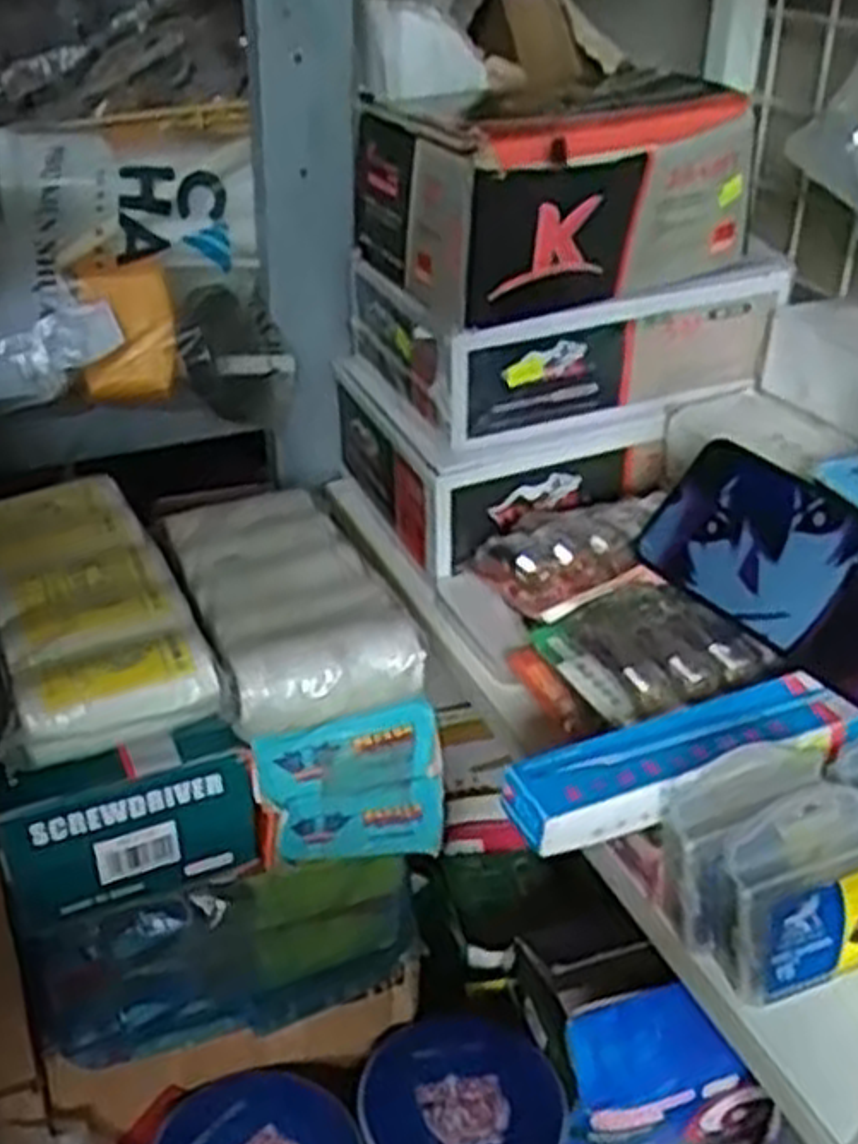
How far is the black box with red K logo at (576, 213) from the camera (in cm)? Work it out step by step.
Endpoints: (355, 223), (751, 173)
Physical size ≈ 23.1 cm
Apparent size = sqrt((751 - 355)^2 + (223 - 173)^2) = 399 px
Focal length ≈ 1190 px
Distance = focal length * physical size / apparent size = 1190 * 23.1 / 399 = 68.9 cm
